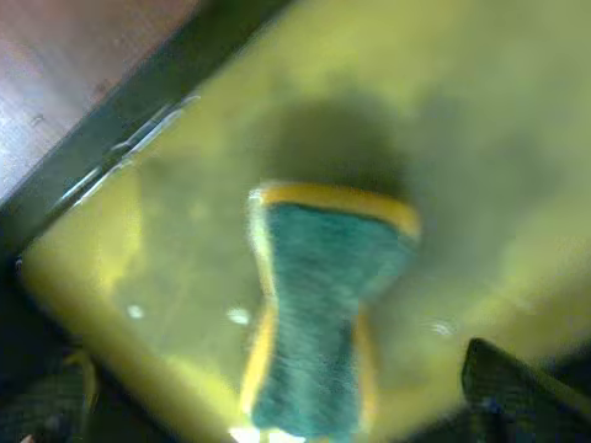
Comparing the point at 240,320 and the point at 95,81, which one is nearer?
the point at 95,81

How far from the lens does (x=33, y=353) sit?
158mm

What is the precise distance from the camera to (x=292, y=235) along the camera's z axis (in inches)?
5.08

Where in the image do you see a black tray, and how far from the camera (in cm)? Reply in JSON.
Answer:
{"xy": [70, 185], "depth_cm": 14.3}

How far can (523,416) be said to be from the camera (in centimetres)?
7.3

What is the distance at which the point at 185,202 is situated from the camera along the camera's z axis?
6.08 inches

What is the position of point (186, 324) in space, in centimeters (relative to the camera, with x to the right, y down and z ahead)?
(-4.7, 4.4, 17.1)

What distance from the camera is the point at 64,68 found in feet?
0.47

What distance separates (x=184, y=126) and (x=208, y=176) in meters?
0.02

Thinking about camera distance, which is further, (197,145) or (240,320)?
(240,320)

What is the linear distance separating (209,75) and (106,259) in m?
0.09

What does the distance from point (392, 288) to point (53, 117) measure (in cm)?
14.9

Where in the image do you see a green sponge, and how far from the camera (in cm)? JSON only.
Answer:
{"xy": [323, 295], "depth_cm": 13.5}

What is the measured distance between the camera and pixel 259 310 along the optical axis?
0.550 feet

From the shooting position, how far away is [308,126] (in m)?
0.14

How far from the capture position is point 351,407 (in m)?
0.14

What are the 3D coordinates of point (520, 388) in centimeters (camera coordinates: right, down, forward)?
(4.1, 3.1, 7.5)

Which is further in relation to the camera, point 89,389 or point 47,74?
point 47,74

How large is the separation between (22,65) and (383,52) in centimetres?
13.2
